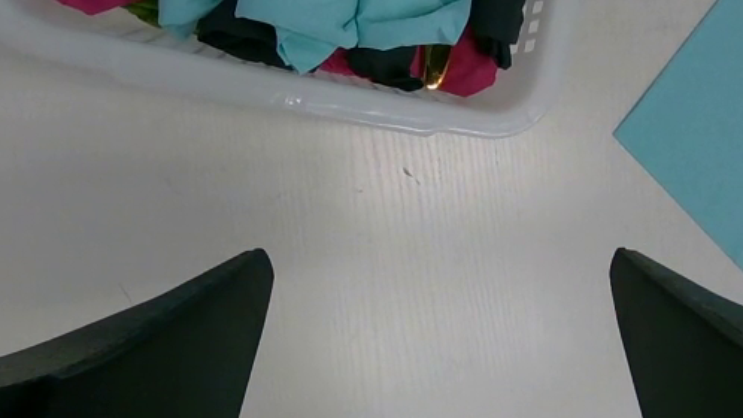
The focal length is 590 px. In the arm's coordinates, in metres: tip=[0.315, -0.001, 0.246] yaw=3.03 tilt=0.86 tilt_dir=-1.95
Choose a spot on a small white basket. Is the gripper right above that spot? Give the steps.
Small white basket: pixel (111, 44)
Going straight down, the gripper lands at: (324, 209)
Error right in the picture: about -0.097 m
Error up in the picture: about 0.078 m
Picture right, in the arm's axes = (cos(yaw), sin(yaw)) = (cos(3.03), sin(3.03)) = (-0.994, 0.111)
Picture up, in the arm's axes = (-sin(yaw), cos(yaw)) = (-0.111, -0.994)
Move = error right * picture right + error up * picture up = -0.097 * (-0.994, 0.111) + 0.078 * (-0.111, -0.994) = (0.088, -0.088) m
Goal = tip + move = (0.315, -0.001) + (0.088, -0.088) = (0.403, -0.089) m
Length of the move = sqrt(0.088^2 + (-0.088)^2) = 0.124 m
Lined up (within 0.02 m)? 0.124 >= 0.02, so no
